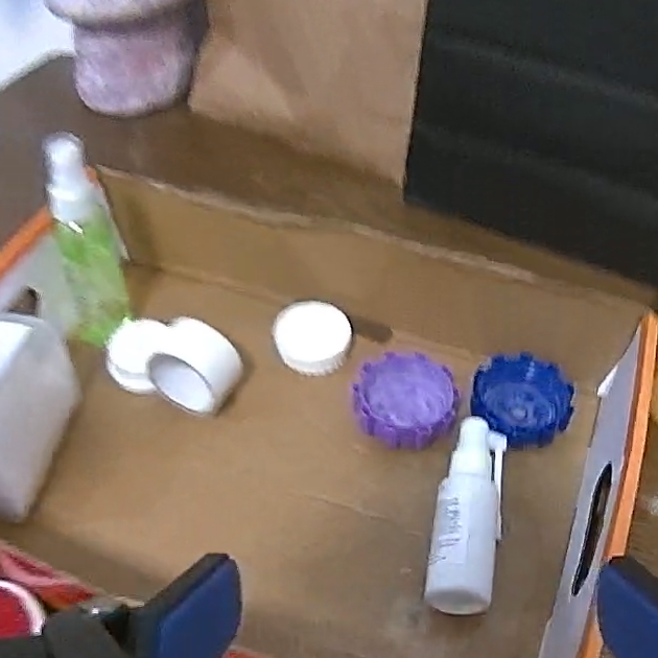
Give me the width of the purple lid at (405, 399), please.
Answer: 5.4 centimetres
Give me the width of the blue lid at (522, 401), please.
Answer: 5.5 centimetres
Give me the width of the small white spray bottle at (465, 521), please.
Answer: 3.0 centimetres
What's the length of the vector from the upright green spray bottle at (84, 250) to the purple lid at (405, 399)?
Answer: 18.5 centimetres
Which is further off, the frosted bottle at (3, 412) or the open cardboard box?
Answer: the open cardboard box
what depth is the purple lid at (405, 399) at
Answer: 39.1 centimetres
